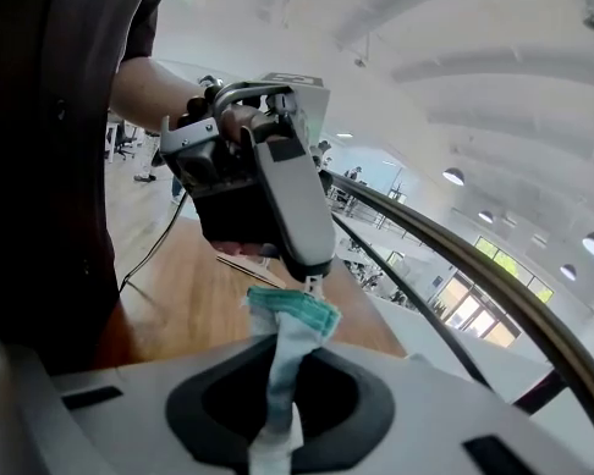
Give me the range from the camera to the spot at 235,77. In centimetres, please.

Roughly 307.9 centimetres from the viewpoint.

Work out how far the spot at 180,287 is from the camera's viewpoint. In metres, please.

I'd say 0.305 metres.

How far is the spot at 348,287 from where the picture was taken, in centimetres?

Maybe 55.7 centimetres.

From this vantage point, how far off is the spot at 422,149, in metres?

Close to 4.367 metres.

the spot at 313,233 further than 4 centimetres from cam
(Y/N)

Y

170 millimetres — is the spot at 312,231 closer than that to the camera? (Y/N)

Y

